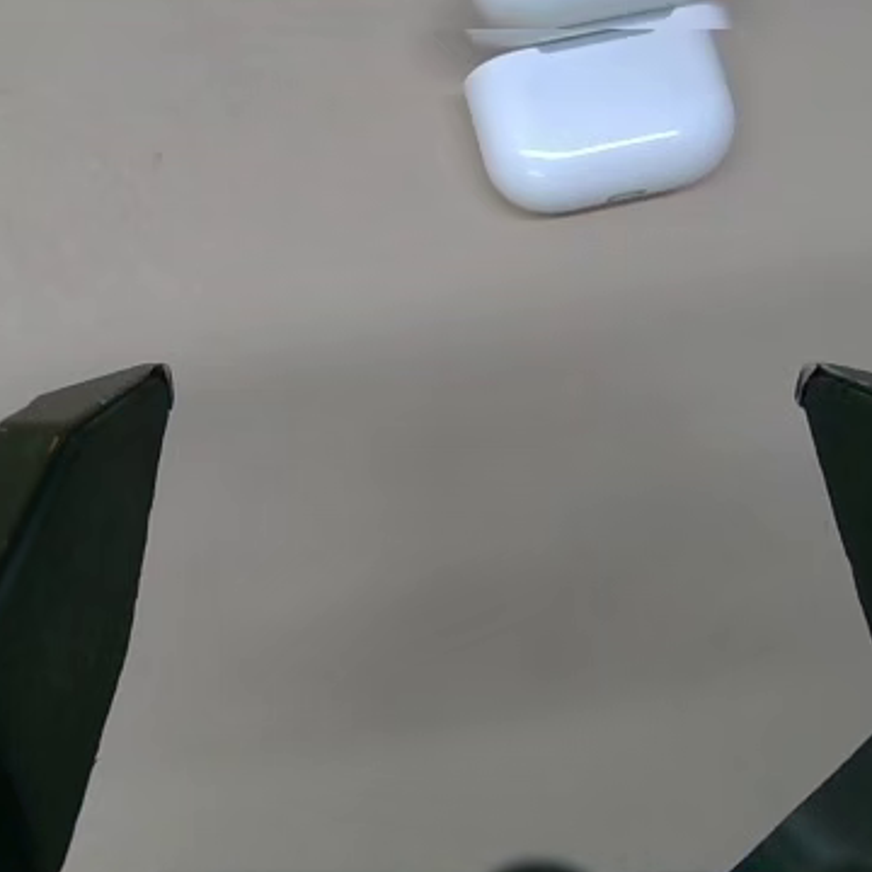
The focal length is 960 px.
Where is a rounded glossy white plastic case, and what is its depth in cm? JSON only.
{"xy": [606, 115], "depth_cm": 17.9}
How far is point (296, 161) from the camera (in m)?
0.193
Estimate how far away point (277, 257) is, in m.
0.188
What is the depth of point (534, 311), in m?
0.182
